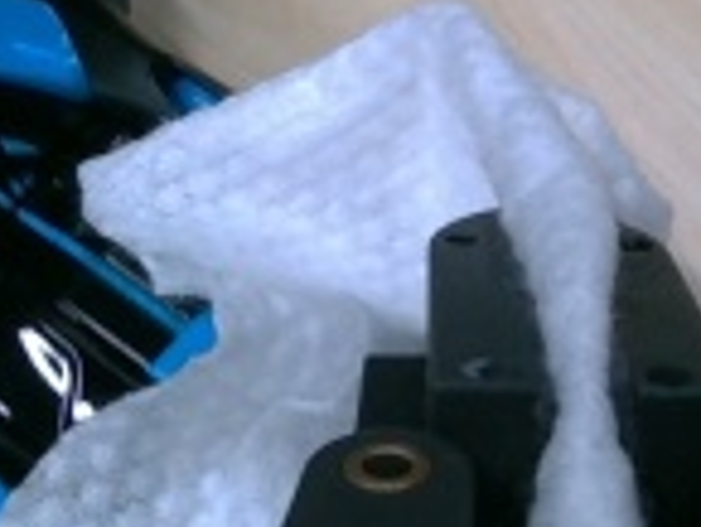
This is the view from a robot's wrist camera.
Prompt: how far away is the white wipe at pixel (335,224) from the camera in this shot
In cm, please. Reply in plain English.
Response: The white wipe at pixel (335,224) lies at roughly 9.8 cm from the camera.

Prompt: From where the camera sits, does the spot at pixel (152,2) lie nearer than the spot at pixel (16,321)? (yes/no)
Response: no

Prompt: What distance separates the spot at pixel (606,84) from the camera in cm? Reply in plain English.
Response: Looking through the camera, the spot at pixel (606,84) is about 15.8 cm away.

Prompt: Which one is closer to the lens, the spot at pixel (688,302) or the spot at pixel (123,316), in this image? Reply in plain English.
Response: Depth-wise, of the spot at pixel (688,302) and the spot at pixel (123,316), the nearer is the spot at pixel (688,302).

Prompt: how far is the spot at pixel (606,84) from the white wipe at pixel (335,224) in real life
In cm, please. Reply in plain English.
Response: As the crow flies, the white wipe at pixel (335,224) to the spot at pixel (606,84) is 7.7 cm.

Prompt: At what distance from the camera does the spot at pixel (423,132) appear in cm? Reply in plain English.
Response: The spot at pixel (423,132) is at a depth of 9.6 cm.

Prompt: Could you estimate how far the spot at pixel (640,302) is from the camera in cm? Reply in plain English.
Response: The spot at pixel (640,302) is at a depth of 8.3 cm.

